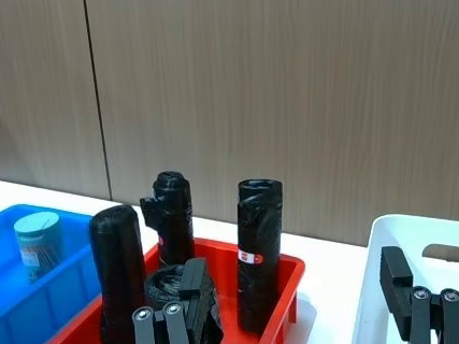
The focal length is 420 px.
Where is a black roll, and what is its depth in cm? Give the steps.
Position in the image: (259, 208)
Edge pixels: (260, 180), (260, 332)
Size in the image = 332 - 180 = 152 px
Real size ≈ 16.2 cm
Distance = focal length × real size / size in the image = 420 × 16.2 / 152 = 44.8 cm
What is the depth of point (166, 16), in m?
0.608
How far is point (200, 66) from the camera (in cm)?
61.4
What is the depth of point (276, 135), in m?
0.609
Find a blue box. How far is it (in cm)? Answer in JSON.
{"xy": [32, 310], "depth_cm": 41.6}
